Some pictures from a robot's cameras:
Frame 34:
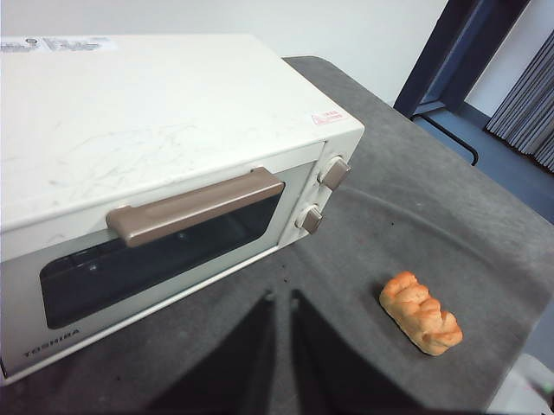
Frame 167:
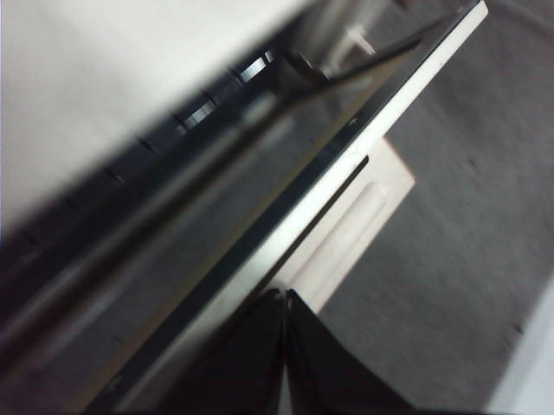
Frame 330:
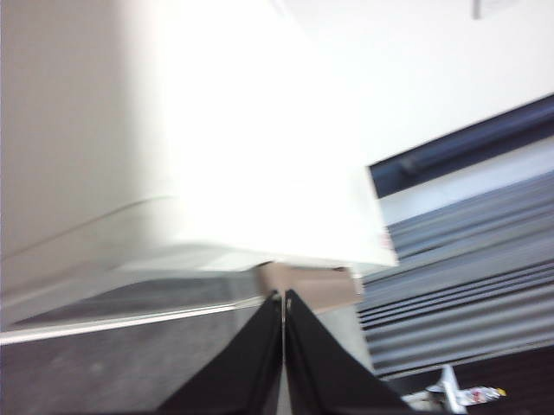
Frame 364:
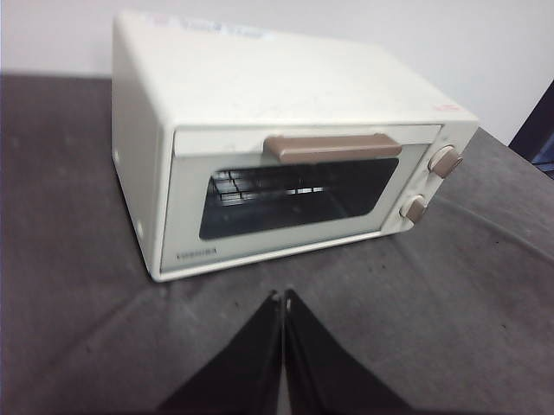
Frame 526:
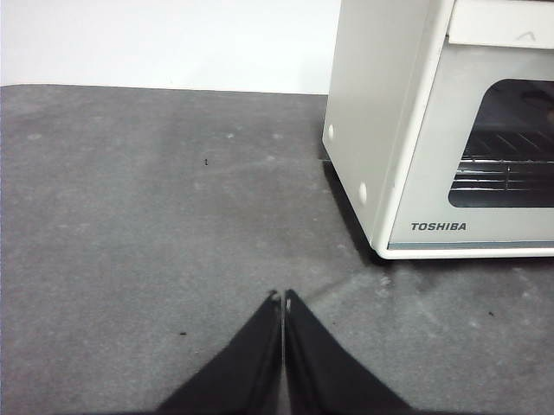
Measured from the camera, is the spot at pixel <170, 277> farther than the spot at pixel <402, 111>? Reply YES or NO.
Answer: YES
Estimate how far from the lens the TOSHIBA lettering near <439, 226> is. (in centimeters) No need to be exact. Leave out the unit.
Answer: 28
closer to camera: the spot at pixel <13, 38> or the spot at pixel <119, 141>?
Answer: spot at pixel <119, 141>
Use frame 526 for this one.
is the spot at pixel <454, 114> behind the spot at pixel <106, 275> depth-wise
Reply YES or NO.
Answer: NO
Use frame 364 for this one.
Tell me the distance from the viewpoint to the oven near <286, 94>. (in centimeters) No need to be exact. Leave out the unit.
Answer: 36
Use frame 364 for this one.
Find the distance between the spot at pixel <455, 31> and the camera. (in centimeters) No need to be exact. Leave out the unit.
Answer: 105
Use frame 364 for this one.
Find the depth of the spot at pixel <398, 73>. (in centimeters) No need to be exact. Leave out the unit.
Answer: 49
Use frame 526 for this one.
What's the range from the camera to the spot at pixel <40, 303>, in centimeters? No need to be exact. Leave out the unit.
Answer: 26
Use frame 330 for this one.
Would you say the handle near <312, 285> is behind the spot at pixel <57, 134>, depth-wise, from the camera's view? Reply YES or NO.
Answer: YES
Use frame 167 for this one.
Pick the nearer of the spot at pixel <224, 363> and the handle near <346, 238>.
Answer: spot at pixel <224, 363>
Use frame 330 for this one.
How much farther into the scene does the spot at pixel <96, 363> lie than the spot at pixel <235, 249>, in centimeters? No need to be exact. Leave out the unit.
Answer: 17
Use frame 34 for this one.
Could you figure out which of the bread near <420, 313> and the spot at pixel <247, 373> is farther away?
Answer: bread near <420, 313>
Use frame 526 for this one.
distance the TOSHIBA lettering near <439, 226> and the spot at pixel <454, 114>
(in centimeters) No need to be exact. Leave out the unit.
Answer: 8
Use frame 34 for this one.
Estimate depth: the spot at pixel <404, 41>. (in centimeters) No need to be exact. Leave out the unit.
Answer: 142
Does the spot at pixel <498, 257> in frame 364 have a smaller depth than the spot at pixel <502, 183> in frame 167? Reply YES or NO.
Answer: NO
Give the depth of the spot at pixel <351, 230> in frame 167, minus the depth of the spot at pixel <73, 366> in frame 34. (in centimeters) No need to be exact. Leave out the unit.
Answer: -21
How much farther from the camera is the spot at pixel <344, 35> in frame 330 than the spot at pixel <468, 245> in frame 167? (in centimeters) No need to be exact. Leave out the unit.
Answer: 39
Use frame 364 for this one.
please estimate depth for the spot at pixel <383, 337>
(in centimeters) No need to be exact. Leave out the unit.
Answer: 44
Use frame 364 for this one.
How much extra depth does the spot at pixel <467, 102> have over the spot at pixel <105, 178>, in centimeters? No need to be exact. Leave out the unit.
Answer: 79
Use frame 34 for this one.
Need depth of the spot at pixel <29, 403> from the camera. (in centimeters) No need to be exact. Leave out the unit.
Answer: 33
